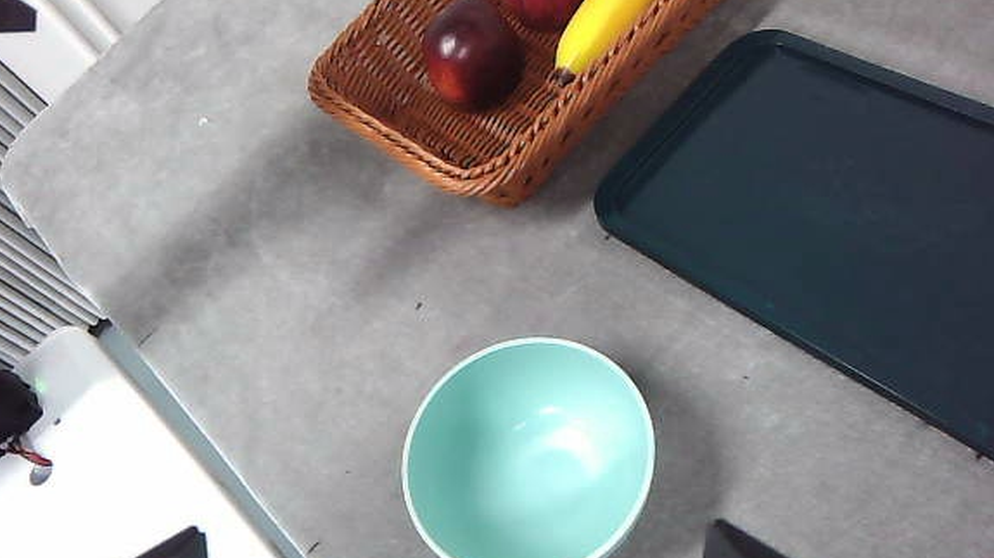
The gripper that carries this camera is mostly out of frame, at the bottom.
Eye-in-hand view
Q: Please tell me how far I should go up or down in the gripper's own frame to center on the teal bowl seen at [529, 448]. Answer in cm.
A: Down 11.9 centimetres.
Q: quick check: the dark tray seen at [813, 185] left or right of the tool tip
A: Right.
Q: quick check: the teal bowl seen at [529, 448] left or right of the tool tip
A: Right.
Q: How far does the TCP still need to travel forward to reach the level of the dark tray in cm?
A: 32.4 centimetres.
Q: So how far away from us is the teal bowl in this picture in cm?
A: 40.9 centimetres.
